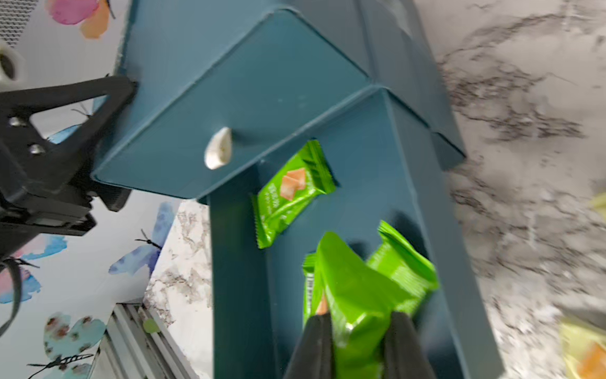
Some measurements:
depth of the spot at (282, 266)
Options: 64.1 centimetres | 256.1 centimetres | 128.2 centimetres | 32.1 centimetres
32.1 centimetres
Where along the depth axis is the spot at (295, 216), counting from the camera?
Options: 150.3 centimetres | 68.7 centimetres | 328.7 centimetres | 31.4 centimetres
31.4 centimetres
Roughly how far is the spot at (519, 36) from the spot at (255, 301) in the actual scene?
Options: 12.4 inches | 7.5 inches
12.4 inches
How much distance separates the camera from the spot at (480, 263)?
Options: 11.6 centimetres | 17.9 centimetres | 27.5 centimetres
27.5 centimetres
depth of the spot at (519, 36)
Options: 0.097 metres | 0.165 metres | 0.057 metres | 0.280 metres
0.280 metres
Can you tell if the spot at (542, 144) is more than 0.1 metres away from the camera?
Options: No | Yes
Yes
